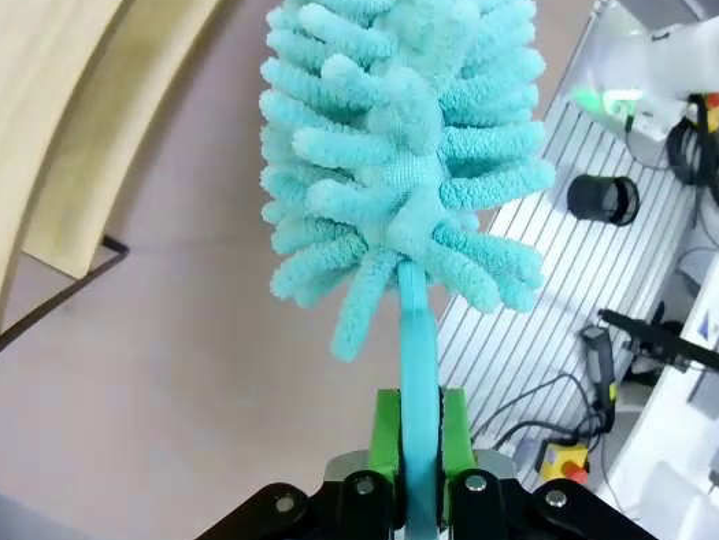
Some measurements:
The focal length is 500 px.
Question: Looking at this photo, what's the depth of point x=106, y=369? [inches] Just the number.
Answer: 21.3

Question: Checking: how far is point x=641, y=87 from my camera right now? [inches] Just the number.
Answer: 26.5

Question: Need depth of point x=177, y=418 from the camera. [inches] Just the number.
Answer: 22.6

Question: Tell me the distance from the viewpoint to point x=167, y=317. [inches] Just the number.
Answer: 21.6

Question: How far is point x=44, y=14 from where the picture was taken? [inches] Just the number.
Answer: 6.9

Question: Is point x=618, y=341 less than 15 in from the camera? Answer yes or no.
Answer: No

